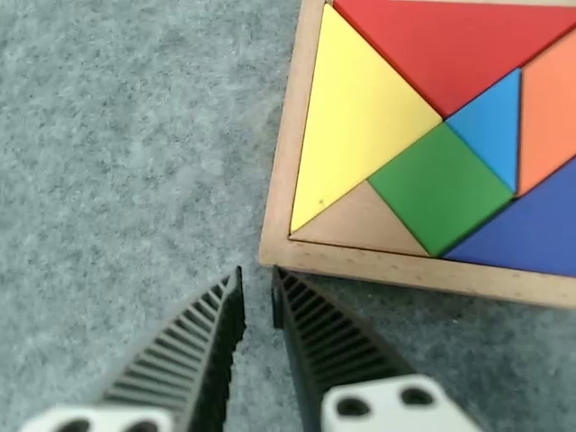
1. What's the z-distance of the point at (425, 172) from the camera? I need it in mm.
136 mm.
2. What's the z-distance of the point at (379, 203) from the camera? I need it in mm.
134 mm.
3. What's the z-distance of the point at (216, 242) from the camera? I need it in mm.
149 mm.
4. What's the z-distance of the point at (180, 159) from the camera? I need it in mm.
156 mm.
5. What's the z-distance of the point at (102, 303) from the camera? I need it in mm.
151 mm.
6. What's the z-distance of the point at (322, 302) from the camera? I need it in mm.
103 mm.
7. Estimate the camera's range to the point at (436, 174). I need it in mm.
136 mm.
